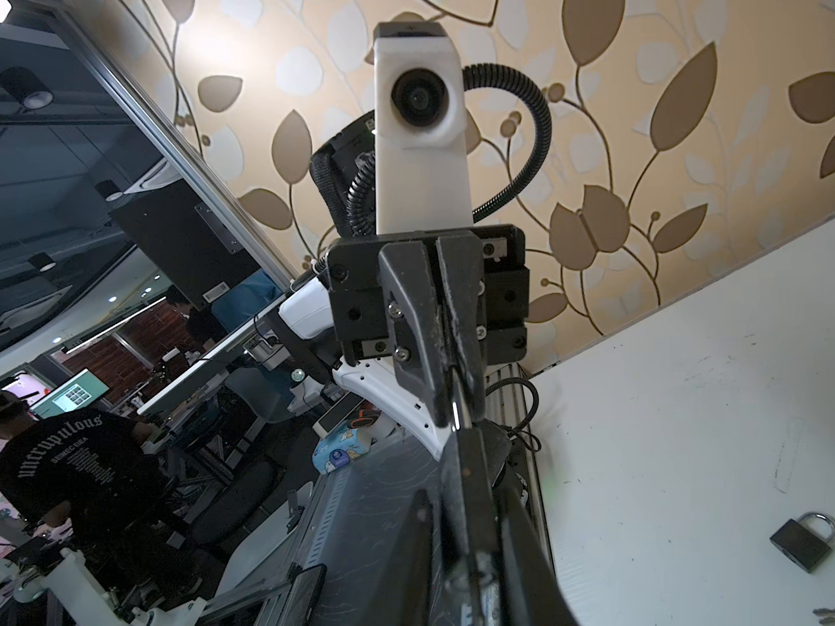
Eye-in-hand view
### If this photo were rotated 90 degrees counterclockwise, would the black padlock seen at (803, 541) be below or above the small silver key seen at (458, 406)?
above

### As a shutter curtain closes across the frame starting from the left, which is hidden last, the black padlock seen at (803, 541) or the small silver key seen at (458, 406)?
the black padlock

